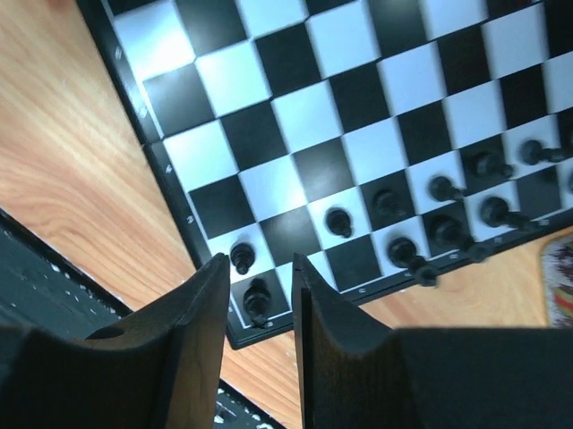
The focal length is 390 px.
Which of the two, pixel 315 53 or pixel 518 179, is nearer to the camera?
pixel 315 53

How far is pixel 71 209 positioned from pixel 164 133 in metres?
0.079

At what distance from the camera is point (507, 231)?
251 millimetres

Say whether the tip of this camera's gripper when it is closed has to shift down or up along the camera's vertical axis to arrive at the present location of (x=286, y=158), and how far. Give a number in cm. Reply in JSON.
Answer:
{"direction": "up", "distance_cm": 5.1}

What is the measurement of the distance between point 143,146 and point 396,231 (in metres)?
0.158

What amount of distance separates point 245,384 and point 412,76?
0.765 ft

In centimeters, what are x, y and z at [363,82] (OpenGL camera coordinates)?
(4.3, 7.4, -21.5)

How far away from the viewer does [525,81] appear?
0.226 meters

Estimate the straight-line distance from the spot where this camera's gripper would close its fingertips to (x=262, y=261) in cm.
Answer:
8.8

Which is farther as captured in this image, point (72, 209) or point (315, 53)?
point (72, 209)

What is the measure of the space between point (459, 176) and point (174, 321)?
0.207m

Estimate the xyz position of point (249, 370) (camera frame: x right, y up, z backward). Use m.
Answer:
(-0.027, -0.112, -0.275)

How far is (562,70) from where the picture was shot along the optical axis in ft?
0.746

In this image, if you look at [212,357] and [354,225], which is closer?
[212,357]

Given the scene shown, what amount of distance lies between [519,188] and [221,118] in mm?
188

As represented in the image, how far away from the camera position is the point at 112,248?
23.9 centimetres

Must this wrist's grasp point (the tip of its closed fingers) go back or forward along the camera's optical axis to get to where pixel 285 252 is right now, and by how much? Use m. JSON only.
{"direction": "forward", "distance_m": 0.087}

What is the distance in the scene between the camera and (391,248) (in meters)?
0.239

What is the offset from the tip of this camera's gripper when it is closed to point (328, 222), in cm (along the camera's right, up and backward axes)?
(3.5, 1.4, -8.3)

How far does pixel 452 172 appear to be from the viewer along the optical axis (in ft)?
0.771

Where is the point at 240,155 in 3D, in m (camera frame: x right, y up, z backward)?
(-0.026, 0.033, -0.218)

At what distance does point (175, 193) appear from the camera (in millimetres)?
219

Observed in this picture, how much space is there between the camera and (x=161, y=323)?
0.259 ft

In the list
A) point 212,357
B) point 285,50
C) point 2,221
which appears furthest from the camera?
point 2,221

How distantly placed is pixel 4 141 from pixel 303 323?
219 millimetres

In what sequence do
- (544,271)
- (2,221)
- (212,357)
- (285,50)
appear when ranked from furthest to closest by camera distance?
(544,271), (2,221), (285,50), (212,357)

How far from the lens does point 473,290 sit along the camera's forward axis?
28.0 centimetres
